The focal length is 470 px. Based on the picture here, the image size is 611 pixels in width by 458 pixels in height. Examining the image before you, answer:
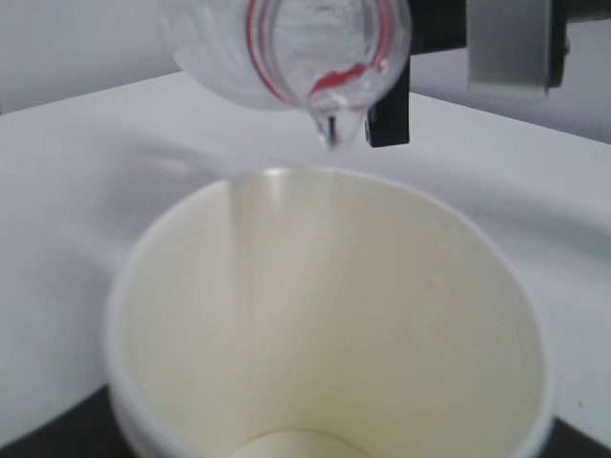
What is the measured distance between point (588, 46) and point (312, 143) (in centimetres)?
33.2

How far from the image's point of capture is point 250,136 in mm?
408

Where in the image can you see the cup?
[325,325]

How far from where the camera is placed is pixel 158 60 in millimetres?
536

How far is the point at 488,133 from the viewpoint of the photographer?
20.16 inches

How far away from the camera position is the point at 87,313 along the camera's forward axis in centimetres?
19.8

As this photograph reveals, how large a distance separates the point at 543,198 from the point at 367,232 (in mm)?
314

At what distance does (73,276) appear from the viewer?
218 millimetres

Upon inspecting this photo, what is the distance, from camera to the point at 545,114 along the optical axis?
0.553 m

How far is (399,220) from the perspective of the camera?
0.105 meters

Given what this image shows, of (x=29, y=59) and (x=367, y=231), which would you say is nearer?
(x=367, y=231)

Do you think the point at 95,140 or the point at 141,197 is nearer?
the point at 141,197

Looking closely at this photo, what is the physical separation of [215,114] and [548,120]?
0.385 m

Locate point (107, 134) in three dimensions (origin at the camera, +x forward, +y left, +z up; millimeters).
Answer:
(368, 154, 62)

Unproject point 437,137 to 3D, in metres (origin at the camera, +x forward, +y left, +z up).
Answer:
(0.473, -0.133, 0.076)

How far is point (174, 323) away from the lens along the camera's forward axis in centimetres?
9.1

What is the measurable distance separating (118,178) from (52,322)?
0.438ft

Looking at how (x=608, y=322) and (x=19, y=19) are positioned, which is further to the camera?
(x=19, y=19)

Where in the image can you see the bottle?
[287,49]
